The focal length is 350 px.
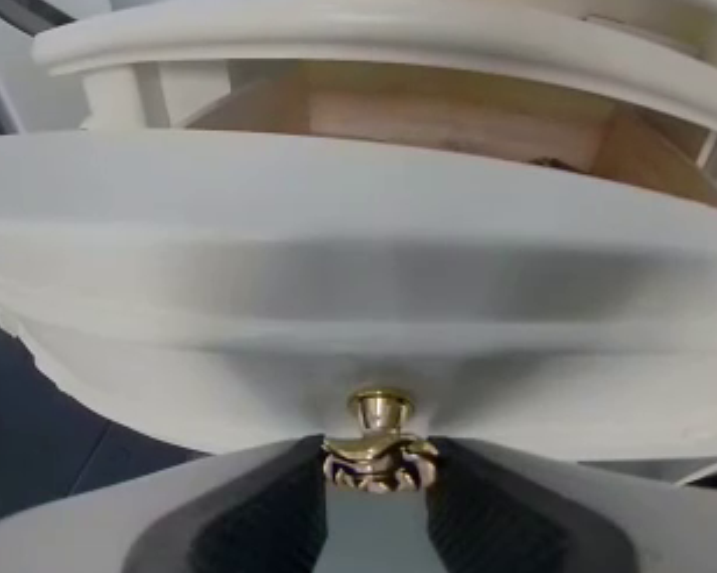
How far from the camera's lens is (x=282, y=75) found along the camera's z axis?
0.22 m

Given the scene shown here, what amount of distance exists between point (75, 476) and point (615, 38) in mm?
712

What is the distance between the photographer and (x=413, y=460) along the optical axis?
0.09 metres

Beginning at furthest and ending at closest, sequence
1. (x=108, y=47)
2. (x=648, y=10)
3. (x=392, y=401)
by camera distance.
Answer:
(x=648, y=10)
(x=108, y=47)
(x=392, y=401)

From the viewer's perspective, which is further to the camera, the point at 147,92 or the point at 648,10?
the point at 648,10

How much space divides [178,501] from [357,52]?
0.18m

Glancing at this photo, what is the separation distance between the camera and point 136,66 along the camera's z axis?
197 millimetres

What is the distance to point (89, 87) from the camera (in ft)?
0.68

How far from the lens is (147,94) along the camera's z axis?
0.22 meters

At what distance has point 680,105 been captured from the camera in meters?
0.13

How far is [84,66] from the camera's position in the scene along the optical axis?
181 millimetres

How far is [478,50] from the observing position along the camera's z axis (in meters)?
0.14

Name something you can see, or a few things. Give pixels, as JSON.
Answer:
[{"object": "small brass knob", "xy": [373, 425]}]

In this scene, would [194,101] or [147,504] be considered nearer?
[147,504]

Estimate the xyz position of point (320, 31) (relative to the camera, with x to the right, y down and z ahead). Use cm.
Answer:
(-1.9, -12.1, 14.3)

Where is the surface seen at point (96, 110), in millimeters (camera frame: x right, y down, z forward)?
(-207, -136, 221)

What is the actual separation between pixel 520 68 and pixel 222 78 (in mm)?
196

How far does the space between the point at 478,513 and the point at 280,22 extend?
206 millimetres
